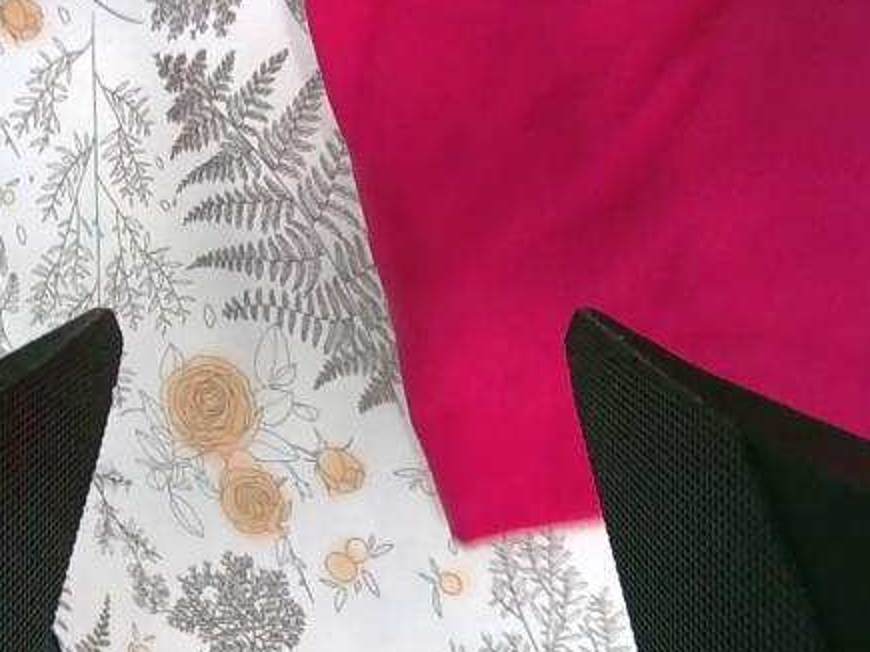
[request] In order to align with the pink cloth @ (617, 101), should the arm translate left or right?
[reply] right
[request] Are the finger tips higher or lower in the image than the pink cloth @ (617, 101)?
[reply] lower
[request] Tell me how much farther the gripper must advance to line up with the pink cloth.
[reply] 10.6 cm
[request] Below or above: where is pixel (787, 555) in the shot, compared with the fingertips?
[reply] below
